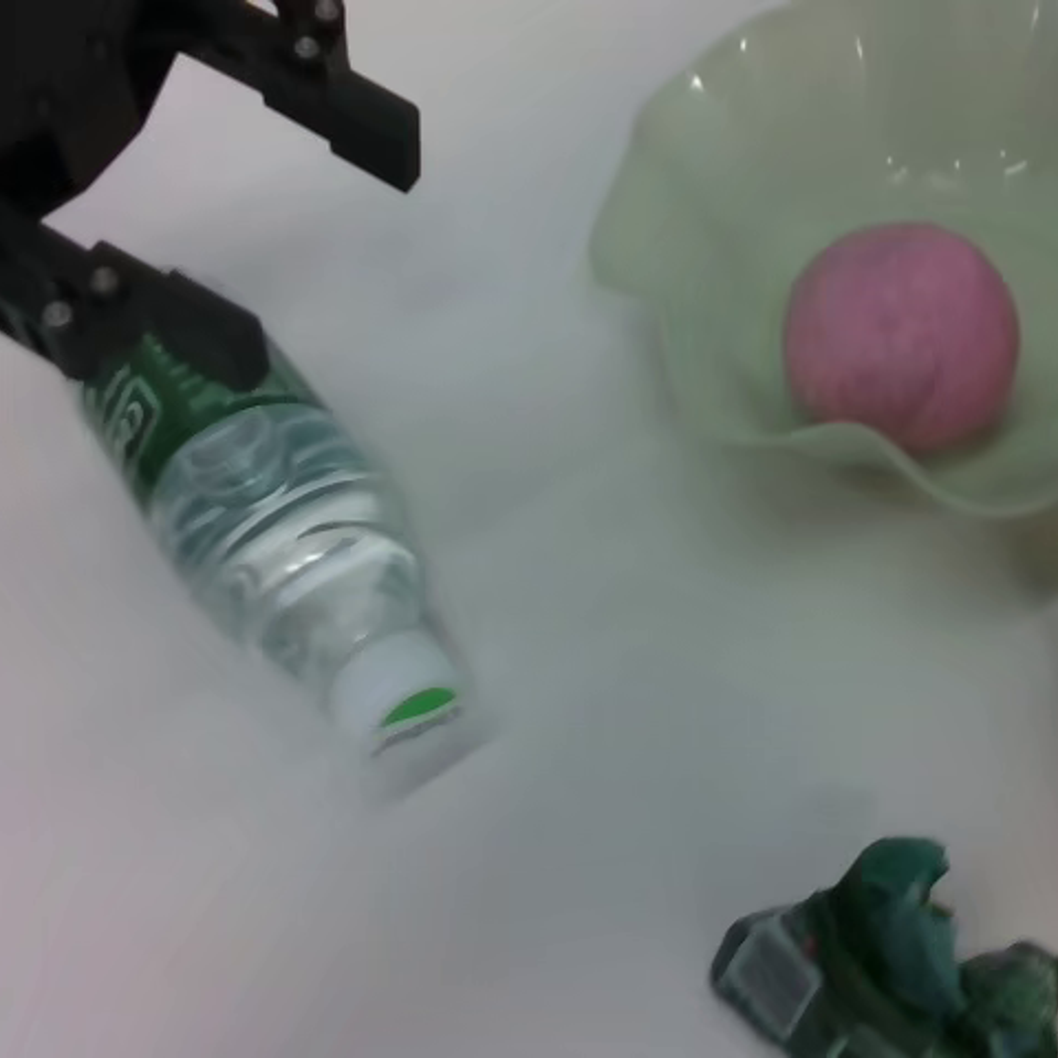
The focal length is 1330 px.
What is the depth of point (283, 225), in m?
0.489
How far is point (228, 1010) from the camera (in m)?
0.320
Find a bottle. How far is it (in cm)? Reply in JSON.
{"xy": [265, 505], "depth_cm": 34.5}
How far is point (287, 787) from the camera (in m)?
0.353
